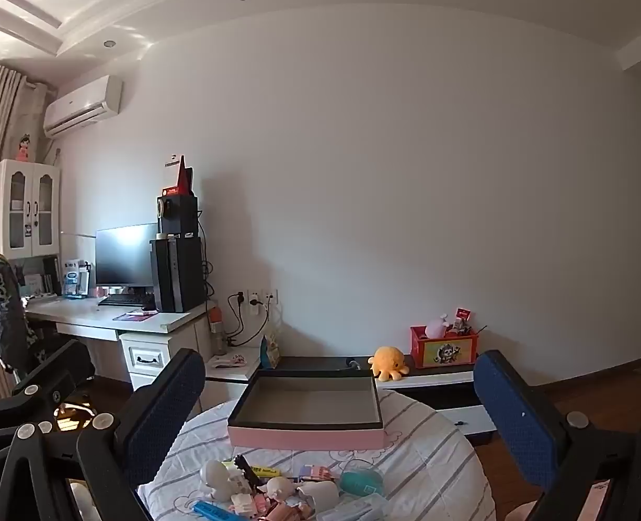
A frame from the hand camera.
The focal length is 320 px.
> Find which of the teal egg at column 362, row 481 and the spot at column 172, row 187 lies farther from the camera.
spot at column 172, row 187
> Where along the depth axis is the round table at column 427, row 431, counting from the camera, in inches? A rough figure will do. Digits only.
21
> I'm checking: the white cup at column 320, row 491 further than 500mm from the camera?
No.
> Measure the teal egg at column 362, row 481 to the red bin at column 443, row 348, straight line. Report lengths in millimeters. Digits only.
1249
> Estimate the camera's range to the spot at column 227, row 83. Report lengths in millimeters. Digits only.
1744
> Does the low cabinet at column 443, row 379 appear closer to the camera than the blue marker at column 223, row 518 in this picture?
No.
